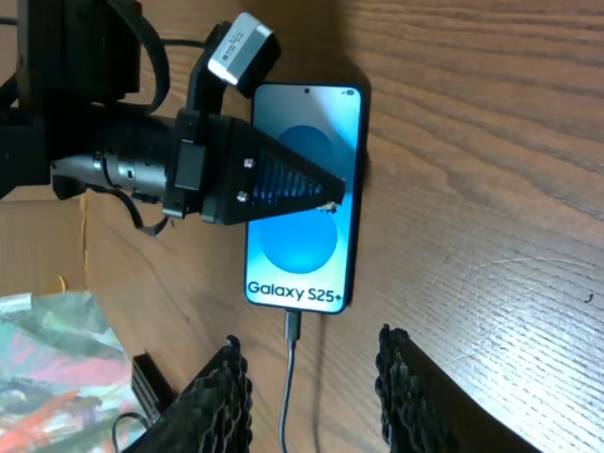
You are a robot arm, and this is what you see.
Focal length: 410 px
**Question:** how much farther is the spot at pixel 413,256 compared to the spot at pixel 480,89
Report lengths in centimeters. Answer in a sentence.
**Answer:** The spot at pixel 413,256 sits 3.9 centimeters further back.

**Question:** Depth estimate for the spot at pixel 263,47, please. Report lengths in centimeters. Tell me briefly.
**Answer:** 24.9 centimeters or so.

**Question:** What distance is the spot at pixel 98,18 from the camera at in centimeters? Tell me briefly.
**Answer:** Close to 24.3 centimeters.

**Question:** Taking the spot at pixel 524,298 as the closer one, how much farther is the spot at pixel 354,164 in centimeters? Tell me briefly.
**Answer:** by 6.5 centimeters

